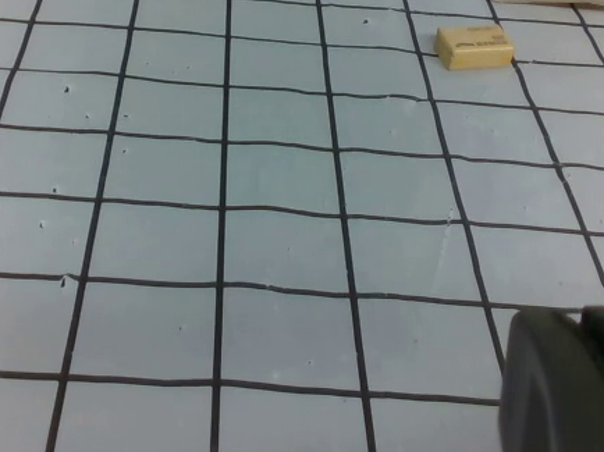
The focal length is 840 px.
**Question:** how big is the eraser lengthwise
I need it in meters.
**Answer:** It's 0.037 meters long.

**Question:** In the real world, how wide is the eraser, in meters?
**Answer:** Looks like 0.022 meters.

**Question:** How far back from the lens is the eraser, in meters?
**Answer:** Maybe 0.412 meters.

